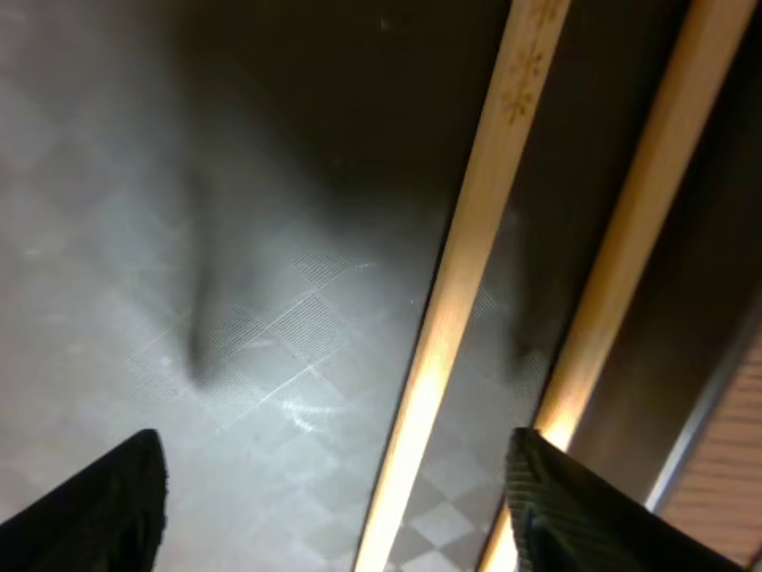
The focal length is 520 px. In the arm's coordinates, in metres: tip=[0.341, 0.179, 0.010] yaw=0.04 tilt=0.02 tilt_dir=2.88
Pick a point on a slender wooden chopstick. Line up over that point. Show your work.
Slender wooden chopstick: at (702, 54)
Going straight down, the gripper lands at: (326, 405)
Error right in the picture ≈ 0.058 m
Error up in the picture ≈ 0.071 m
Picture right, in the arm's axes = (cos(yaw), sin(yaw)) = (cos(0.04), sin(0.04)) = (0.999, 0.040)
Picture up, in the arm's axes = (-sin(yaw), cos(yaw)) = (-0.040, 0.999)
Move = error right × picture right + error up × picture up = 0.058 × (0.999, 0.040) + 0.071 × (-0.040, 0.999) = (0.055, 0.073) m
Goal = tip + move = (0.341, 0.179) + (0.055, 0.073) = (0.396, 0.252) m
Distance to move = √(0.055² + 0.073²) = 0.091 m
Already lined up (within 0.02 m)? 0.091 ≥ 0.02, so no
